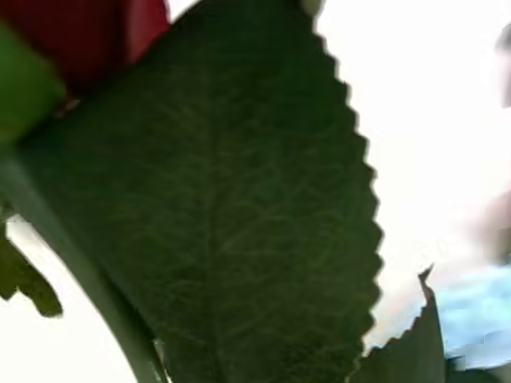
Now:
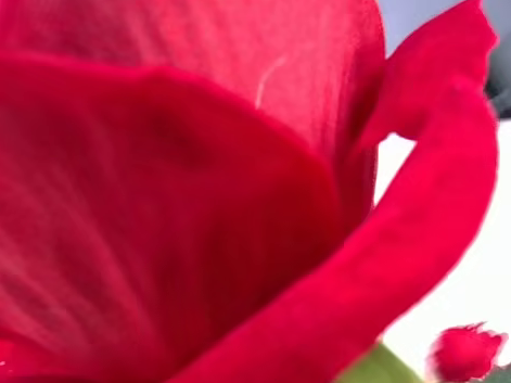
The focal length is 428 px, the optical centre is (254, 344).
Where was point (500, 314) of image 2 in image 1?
out of view
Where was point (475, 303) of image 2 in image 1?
out of view
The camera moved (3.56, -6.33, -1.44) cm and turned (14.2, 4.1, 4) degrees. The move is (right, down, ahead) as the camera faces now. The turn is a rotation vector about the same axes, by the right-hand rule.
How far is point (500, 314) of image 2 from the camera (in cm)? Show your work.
Same point in image 1: out of view, so can't triangulate
Estimated depth ≈ 49.4 cm
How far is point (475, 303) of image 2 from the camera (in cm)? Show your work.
Same point in image 1: out of view, so can't triangulate
Estimated depth ≈ 49.0 cm
